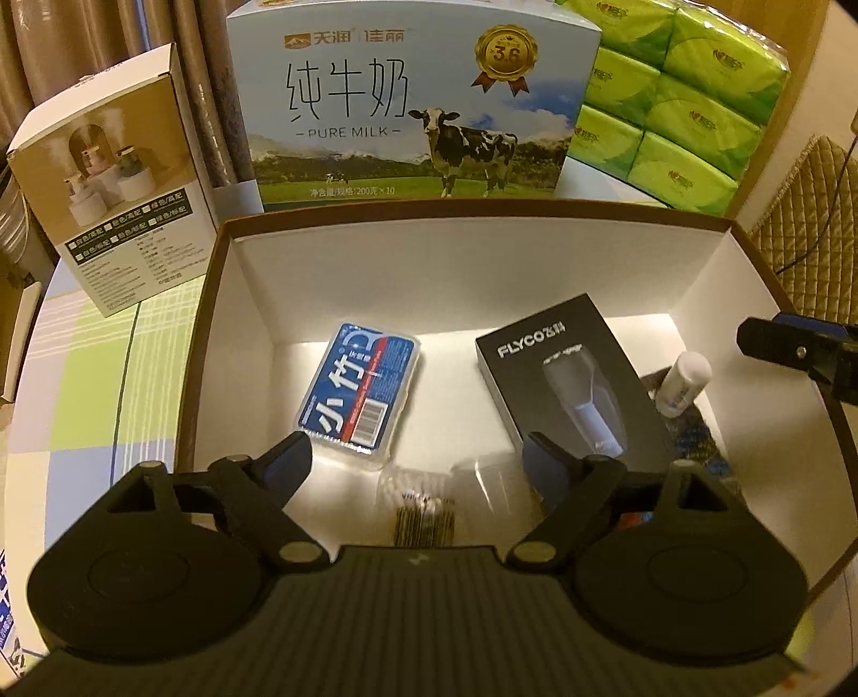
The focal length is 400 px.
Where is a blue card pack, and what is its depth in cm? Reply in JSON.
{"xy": [358, 389], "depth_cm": 21.1}
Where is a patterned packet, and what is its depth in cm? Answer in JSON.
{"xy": [697, 445], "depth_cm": 20.4}
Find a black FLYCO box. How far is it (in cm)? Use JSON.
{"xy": [563, 381], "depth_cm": 19.9}
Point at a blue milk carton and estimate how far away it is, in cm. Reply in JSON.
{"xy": [413, 102], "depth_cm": 23.2}
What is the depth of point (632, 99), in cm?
31.1
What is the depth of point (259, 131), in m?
0.23
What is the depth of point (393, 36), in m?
0.19
